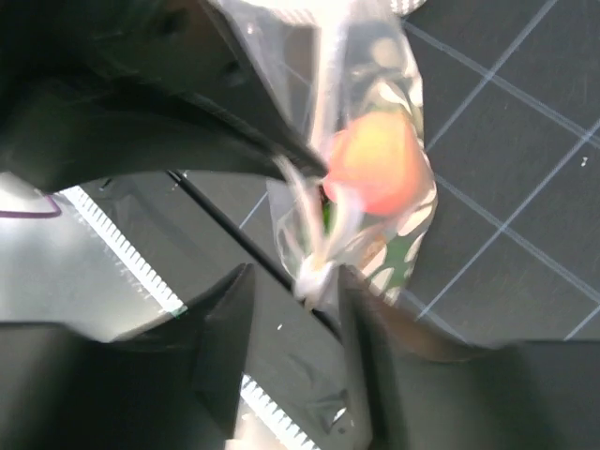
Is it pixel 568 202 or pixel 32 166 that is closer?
pixel 32 166

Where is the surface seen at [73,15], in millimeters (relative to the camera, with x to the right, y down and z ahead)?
(-38, -35, 61)

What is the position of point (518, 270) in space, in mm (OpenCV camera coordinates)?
(204, 43, 342)

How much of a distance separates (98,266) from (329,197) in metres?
0.447

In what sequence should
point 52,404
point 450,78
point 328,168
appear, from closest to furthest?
point 52,404, point 328,168, point 450,78

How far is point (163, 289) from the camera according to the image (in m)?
0.459

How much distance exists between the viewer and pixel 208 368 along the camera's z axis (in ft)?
0.238

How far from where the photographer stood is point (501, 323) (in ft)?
1.131

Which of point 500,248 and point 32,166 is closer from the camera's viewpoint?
point 32,166

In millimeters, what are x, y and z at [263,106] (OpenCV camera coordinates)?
(-12, -36, 113)

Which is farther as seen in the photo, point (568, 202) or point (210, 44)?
point (568, 202)

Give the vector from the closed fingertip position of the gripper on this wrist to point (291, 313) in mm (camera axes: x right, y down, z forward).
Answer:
(-9, 80, 257)

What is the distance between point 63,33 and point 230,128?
5.4cm

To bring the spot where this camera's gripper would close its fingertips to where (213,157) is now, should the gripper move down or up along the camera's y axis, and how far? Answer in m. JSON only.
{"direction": "up", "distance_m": 0.039}

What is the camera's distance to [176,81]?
0.083 metres

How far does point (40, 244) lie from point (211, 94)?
1.858 feet

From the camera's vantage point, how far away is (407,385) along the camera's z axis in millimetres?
50

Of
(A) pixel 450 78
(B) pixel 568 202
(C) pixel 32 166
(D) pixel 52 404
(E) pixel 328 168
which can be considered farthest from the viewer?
(A) pixel 450 78

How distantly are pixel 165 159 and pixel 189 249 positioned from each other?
14.37 inches

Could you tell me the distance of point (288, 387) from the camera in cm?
40.3

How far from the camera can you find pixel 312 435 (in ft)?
1.285

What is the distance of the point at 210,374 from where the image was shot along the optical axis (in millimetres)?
74

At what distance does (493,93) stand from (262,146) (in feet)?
1.051

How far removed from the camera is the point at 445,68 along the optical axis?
370 millimetres

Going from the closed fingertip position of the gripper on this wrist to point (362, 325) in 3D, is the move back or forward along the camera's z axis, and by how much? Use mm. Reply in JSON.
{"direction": "back", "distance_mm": 63}

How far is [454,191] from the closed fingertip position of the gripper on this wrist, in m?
0.268

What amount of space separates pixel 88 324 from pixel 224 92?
1.670 feet
